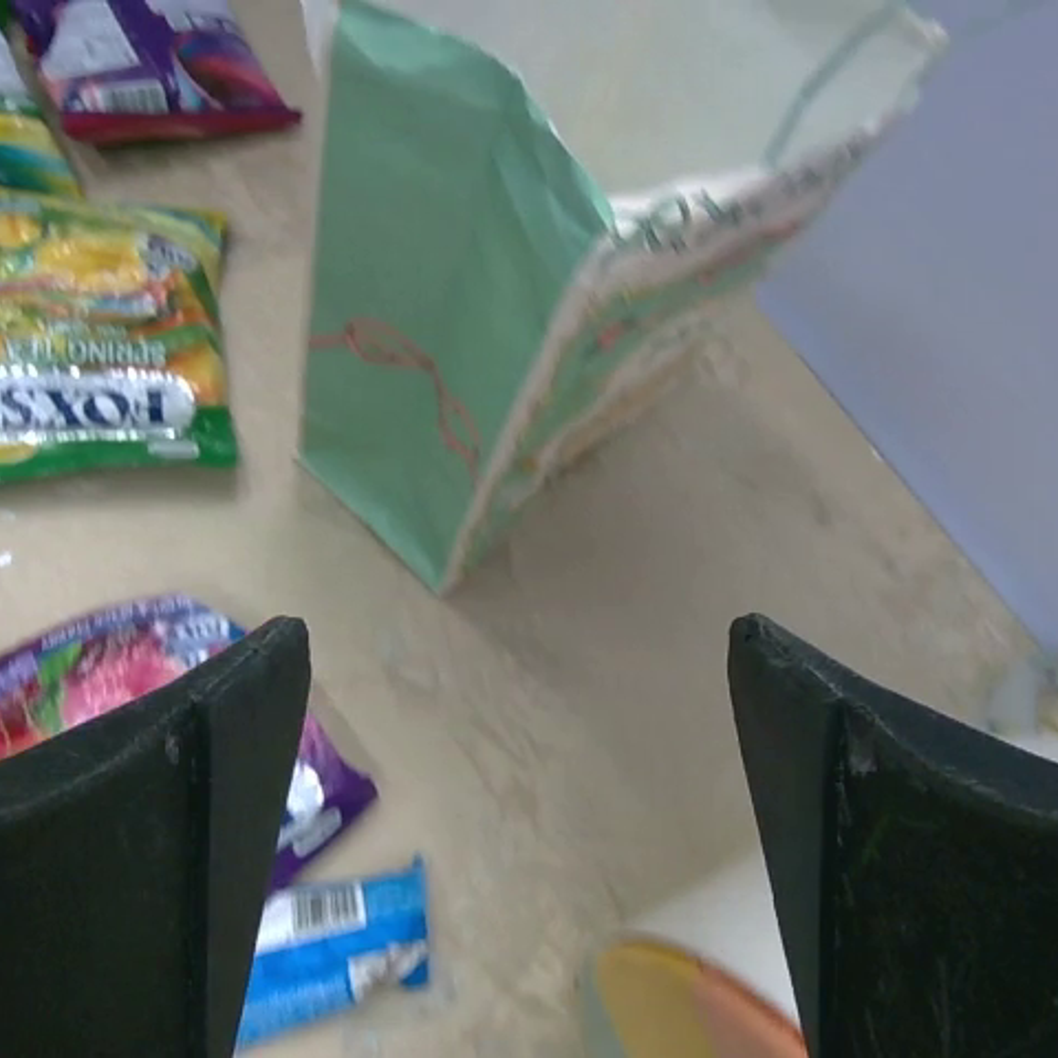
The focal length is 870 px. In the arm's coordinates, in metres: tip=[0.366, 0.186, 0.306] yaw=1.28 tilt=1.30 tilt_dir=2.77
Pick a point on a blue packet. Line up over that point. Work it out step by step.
Blue packet: at (340, 942)
Spot straight below the gripper: (361, 800)
Error right in the image ≈ -0.004 m
Error up in the image ≈ -0.059 m
Image right, in the arm's axes = (cos(yaw), sin(yaw)) = (cos(1.28), sin(1.28)) = (0.287, 0.958)
Image up, in the arm's axes = (-sin(yaw), cos(yaw)) = (-0.958, 0.287)
Move = error right × image right + error up × image up = -0.004 × (0.287, 0.958) + (-0.059) × (-0.958, 0.287) = (0.055, -0.021) m
New position = tip + move = (0.366, 0.186) + (0.055, -0.021) = (0.421, 0.165) m
Length of the move = √(0.055² + (-0.021)²) = 0.059 m
Lined up before moving (within 0.02 m)? 0.059 ≥ 0.02, so no
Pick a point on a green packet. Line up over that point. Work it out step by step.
Green packet: at (84, 351)
Spot straight below the gripper: (361, 800)
Error right in the image ≈ -0.150 m
Error up in the image ≈ 0.207 m
Image right, in the arm's axes = (cos(yaw), sin(yaw)) = (cos(1.28), sin(1.28)) = (0.287, 0.958)
Image up, in the arm's axes = (-sin(yaw), cos(yaw)) = (-0.958, 0.287)
Move = error right × image right + error up × image up = -0.150 × (0.287, 0.958) + 0.207 × (-0.958, 0.287) = (-0.241, -0.084) m
New position = tip + move = (0.366, 0.186) + (-0.241, -0.084) = (0.125, 0.102) m
Length of the move = √((-0.241)² + (-0.084)²) = 0.255 m
Lined up before moving (within 0.02 m)? 0.255 ≥ 0.02, so no
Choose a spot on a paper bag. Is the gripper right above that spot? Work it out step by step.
Paper bag: at (521, 270)
Spot straight below the gripper: (361, 800)
Error right in the image ≈ 0.019 m
Error up in the image ≈ 0.133 m
Image right, in the arm's axes = (cos(yaw), sin(yaw)) = (cos(1.28), sin(1.28)) = (0.287, 0.958)
Image up, in the arm's axes = (-sin(yaw), cos(yaw)) = (-0.958, 0.287)
Move = error right × image right + error up × image up = 0.019 × (0.287, 0.958) + 0.133 × (-0.958, 0.287) = (-0.122, 0.056) m
New position = tip + move = (0.366, 0.186) + (-0.122, 0.056) = (0.244, 0.242) m
Length of the move = √((-0.122)² + 0.056²) = 0.134 m
Lined up (within 0.02 m)? 0.134 ≥ 0.02, so no
